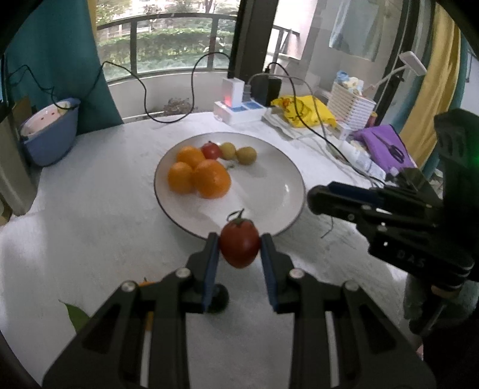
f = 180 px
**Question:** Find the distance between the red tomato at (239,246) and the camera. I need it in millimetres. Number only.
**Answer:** 111

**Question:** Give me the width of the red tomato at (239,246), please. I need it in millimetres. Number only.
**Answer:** 29

